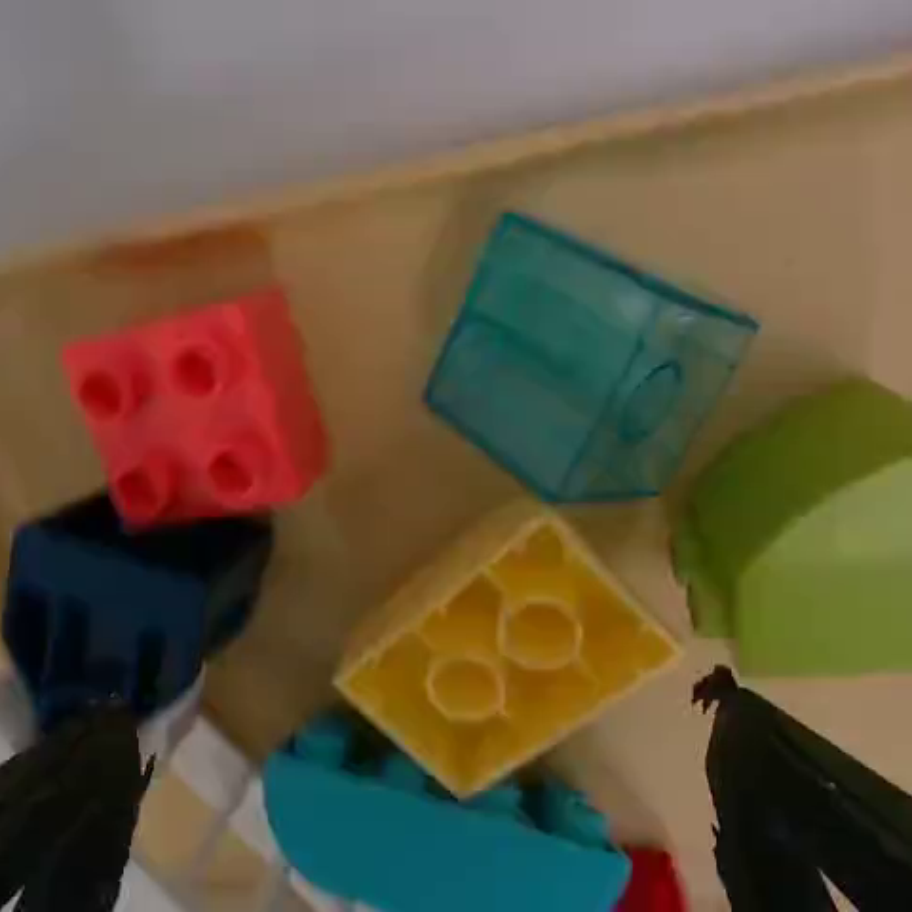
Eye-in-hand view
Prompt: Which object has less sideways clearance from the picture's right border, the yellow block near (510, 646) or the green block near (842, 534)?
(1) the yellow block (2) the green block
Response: 2

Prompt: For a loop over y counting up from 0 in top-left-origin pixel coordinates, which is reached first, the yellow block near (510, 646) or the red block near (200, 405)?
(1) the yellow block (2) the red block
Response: 2

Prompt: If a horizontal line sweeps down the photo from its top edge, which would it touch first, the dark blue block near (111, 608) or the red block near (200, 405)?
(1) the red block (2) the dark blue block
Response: 1

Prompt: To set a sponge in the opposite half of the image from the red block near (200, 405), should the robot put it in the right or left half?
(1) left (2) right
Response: 2

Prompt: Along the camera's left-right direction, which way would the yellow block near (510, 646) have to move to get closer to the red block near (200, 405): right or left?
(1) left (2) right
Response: 1

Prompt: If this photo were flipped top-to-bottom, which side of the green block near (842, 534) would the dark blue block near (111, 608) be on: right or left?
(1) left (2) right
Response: 1

